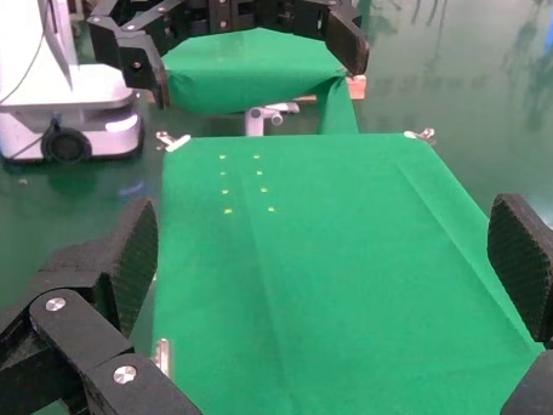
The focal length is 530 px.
Please identify which of the surface at (388, 384) and the surface at (385, 223) is nearest the camera.

the surface at (388, 384)

Is the surface at (35, 104) farther from the camera than the surface at (405, 374), or is it the other way around?

the surface at (35, 104)

Estimate the true distance between the surface at (385, 223) and the surface at (365, 193). [inches] Roughly is fine.

4 inches

Between the surface at (365, 193) and the surface at (337, 280), which is further from where the shot was taken?

the surface at (365, 193)

What's the distance from my viewpoint to the surface at (382, 246), in inches? Roughly is fine.

33 inches

Estimate how far the surface at (35, 104) lies from the surface at (337, 280) in the physical scene. [inches] Roughly is fine.

58 inches

I need the actual distance from the surface at (405, 374) to the surface at (388, 384), not the on-screen one. [inches] Roughly is fine.

1 inch

